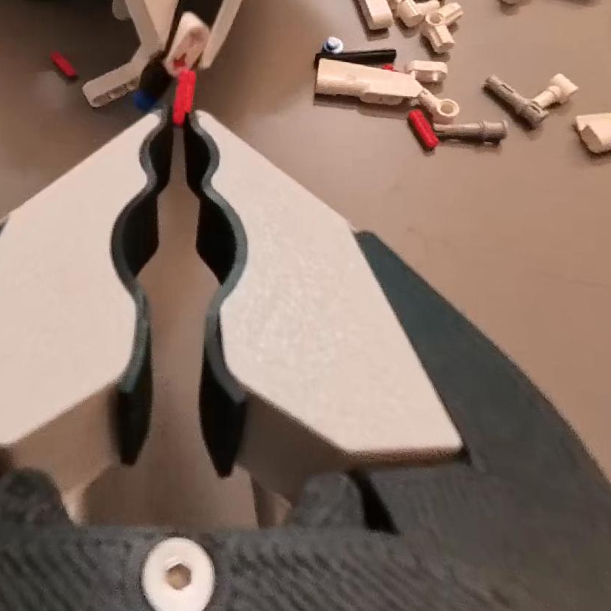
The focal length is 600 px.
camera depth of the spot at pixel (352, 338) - 0.082 m
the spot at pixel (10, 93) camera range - 0.215 m
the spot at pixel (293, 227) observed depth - 0.096 m
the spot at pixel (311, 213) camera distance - 0.100 m
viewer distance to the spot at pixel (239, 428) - 0.077 m
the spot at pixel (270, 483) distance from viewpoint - 0.082 m
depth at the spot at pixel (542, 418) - 0.079 m
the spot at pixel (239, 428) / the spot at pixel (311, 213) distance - 0.038 m
